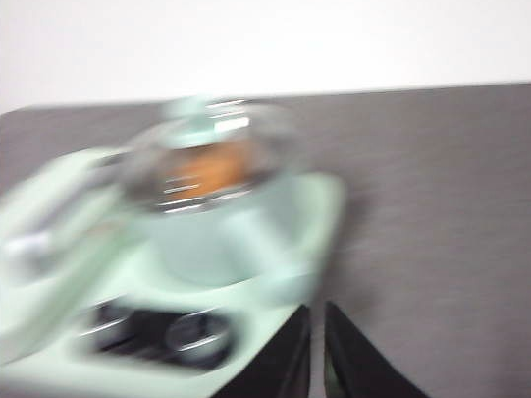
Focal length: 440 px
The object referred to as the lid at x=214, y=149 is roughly 5.6 inches long.
